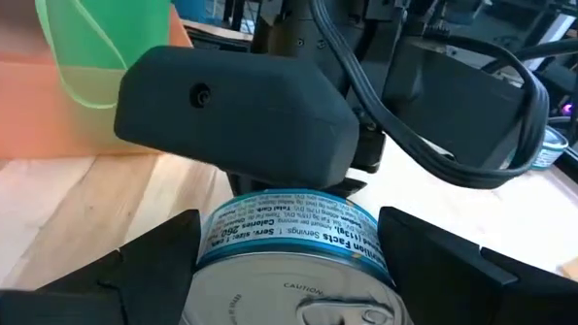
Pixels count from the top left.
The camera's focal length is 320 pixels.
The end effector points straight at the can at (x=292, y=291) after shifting 0.002m to the left and 0.013m down.
